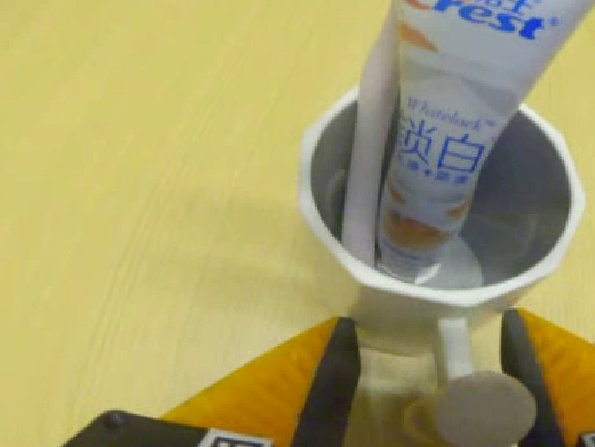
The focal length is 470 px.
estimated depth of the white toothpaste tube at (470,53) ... 8cm.
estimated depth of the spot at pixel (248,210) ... 26cm.
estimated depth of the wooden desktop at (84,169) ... 28cm.
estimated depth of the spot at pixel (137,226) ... 26cm.
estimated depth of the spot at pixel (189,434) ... 9cm.
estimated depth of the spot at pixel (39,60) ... 34cm.
